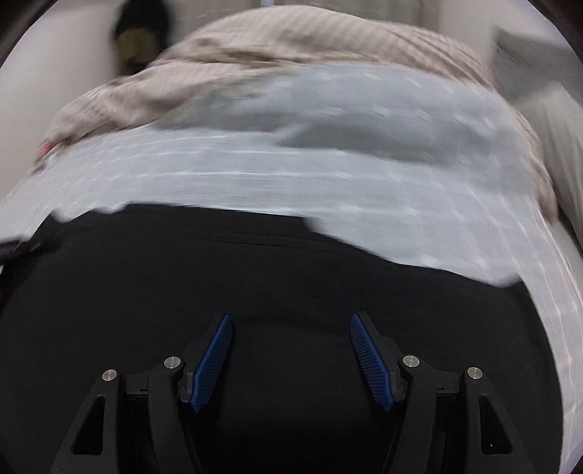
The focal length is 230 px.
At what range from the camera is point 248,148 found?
277 millimetres

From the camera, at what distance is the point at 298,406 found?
0.260ft

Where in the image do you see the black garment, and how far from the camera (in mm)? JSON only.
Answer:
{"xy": [252, 277], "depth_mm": 135}

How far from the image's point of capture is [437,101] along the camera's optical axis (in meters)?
0.242

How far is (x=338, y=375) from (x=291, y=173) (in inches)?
7.53

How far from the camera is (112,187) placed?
22.9 cm

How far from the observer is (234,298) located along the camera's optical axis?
124mm

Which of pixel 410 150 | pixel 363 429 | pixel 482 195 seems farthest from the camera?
pixel 410 150

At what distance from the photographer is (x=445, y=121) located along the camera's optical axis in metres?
0.247

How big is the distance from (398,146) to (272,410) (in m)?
0.316

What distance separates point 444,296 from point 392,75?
0.298 metres

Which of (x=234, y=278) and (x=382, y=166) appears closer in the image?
(x=234, y=278)

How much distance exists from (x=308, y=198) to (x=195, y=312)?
13.2cm

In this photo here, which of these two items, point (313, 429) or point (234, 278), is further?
point (234, 278)

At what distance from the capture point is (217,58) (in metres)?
0.302

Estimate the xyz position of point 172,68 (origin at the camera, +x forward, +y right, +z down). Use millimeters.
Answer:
(326, -235, -340)

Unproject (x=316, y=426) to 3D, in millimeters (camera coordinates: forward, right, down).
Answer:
(72, 10, 78)

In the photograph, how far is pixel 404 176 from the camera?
0.231m
